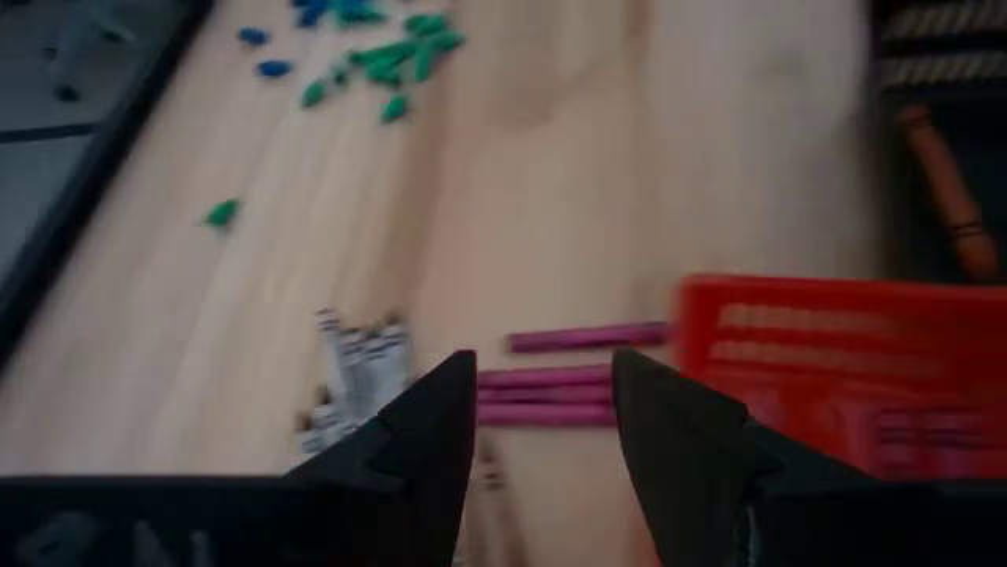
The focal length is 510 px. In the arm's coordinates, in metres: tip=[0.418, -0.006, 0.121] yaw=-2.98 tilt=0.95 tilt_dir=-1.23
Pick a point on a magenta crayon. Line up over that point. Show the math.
Magenta crayon: at (645, 333)
Where the gripper would land: (603, 490)
Offset right in the image ≈ 0.026 m
Offset up in the image ≈ 0.065 m
Image right, in the arm's axes = (cos(yaw), sin(yaw)) = (cos(-2.98), sin(-2.98)) = (-0.987, -0.161)
Image up, in the arm's axes = (-sin(yaw), cos(yaw)) = (0.161, -0.987)
Move = offset right × image right + offset up × image up = 0.026 × (-0.987, -0.161) + 0.065 × (0.161, -0.987) = (-0.015, -0.068) m
New position = tip + move = (0.418, -0.006) + (-0.015, -0.068) = (0.403, -0.074) m
Length of the move = √((-0.015)² + (-0.068)²) = 0.070 m
Lined up to begin with (within 0.02 m)? 0.070 ≥ 0.02, so no
